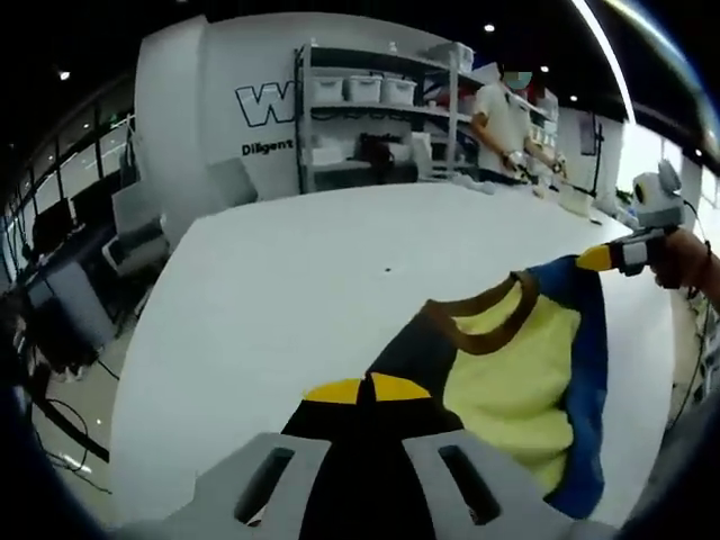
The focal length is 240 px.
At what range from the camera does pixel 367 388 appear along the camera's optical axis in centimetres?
9.4

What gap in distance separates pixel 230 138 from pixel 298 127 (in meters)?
0.716

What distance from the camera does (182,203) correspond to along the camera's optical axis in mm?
1650

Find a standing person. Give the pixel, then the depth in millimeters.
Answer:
(505, 118), 1051 millimeters

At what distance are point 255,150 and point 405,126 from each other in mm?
1792

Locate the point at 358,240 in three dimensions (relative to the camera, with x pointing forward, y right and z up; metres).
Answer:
(0.522, -0.015, 0.066)

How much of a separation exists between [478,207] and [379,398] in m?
0.832

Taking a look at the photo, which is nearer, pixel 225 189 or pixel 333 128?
pixel 225 189

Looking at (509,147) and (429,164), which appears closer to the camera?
(509,147)

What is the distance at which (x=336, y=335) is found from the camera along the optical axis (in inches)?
11.49

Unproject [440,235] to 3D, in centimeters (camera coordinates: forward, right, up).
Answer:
(54.6, 17.9, 8.2)

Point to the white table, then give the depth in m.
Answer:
[315, 270], 0.419 m

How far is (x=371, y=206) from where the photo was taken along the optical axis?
73.2 cm

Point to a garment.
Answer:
[505, 371]

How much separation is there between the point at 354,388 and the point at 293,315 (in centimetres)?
25.1

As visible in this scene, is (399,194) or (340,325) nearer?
(340,325)

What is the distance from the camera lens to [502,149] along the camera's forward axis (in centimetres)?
111.6

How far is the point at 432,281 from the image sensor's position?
0.389 metres

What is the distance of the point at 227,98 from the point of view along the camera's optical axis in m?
1.587

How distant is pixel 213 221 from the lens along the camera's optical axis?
0.685m
